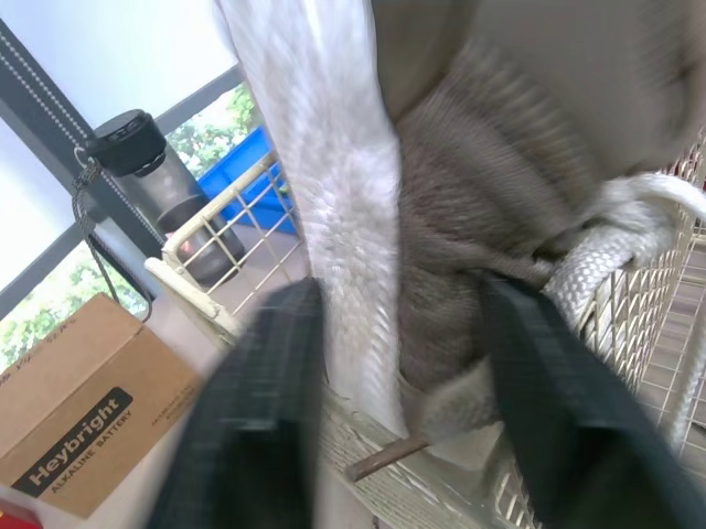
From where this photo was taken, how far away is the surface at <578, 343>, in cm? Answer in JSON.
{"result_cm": 7.0}
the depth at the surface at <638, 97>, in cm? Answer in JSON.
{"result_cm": 8.1}
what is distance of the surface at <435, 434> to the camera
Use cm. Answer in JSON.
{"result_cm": 11.1}
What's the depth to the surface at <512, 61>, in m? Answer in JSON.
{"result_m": 0.071}
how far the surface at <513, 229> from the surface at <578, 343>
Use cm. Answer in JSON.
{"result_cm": 2.6}
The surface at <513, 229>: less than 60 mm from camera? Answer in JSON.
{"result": false}
